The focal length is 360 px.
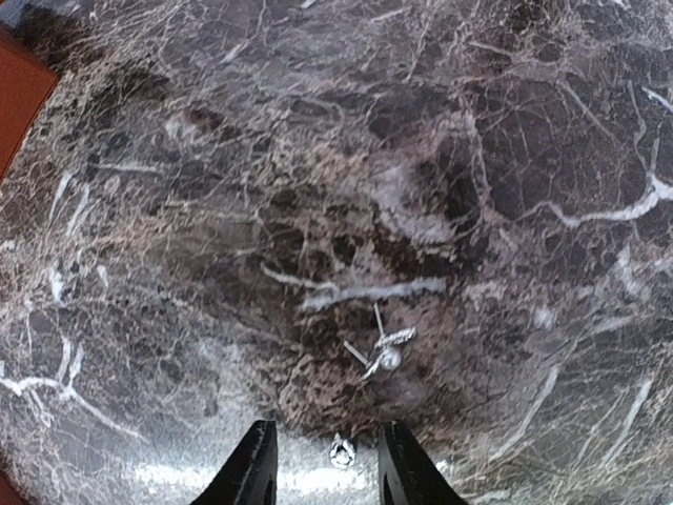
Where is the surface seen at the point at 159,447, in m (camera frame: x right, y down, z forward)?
(-0.068, 0.079, 0.121)

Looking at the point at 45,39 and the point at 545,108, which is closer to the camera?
the point at 545,108

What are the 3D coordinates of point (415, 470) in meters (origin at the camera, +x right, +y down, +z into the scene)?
(0.019, 0.047, 0.066)

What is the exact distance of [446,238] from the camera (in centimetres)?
11.4

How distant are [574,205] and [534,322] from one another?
0.148 ft

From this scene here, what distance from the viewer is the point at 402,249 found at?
0.378 feet

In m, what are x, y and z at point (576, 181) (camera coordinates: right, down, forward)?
(0.092, -0.027, 0.109)

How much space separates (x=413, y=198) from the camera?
0.115 m

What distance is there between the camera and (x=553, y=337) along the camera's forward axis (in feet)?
0.354

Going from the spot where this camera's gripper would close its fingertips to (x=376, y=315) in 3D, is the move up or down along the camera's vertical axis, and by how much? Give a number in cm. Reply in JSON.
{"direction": "up", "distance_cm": 3.2}

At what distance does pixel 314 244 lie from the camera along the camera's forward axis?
0.388 feet

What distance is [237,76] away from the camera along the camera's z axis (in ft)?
0.407

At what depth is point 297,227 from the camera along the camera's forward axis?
0.119 m

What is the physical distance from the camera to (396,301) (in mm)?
115

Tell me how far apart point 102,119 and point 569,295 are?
0.658ft

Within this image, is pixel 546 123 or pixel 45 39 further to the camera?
pixel 45 39

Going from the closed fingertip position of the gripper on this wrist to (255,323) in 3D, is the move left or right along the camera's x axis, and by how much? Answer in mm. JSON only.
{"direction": "left", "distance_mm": 25}

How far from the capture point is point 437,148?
0.378 ft

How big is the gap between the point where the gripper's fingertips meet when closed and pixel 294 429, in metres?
0.027

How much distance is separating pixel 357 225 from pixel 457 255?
3.5 cm

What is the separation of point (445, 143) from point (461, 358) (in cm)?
7.3

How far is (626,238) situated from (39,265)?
251 mm

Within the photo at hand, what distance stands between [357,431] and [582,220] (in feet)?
0.364

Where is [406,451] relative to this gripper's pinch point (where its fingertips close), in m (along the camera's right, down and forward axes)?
(0.018, -0.006, -0.020)
